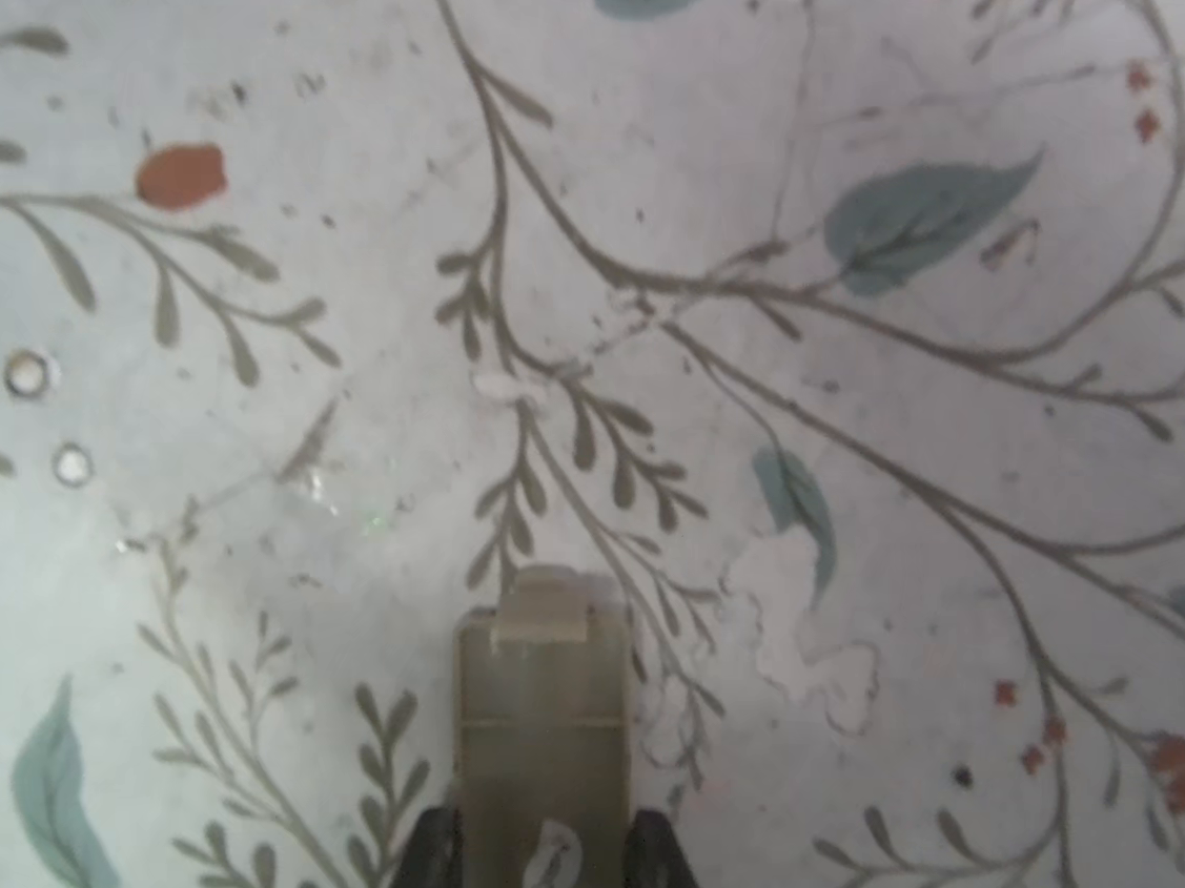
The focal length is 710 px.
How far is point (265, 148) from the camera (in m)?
0.089
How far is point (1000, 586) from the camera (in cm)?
10.1
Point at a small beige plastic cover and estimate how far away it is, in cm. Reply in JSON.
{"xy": [543, 654], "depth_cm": 9.6}
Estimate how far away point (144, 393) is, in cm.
9.0
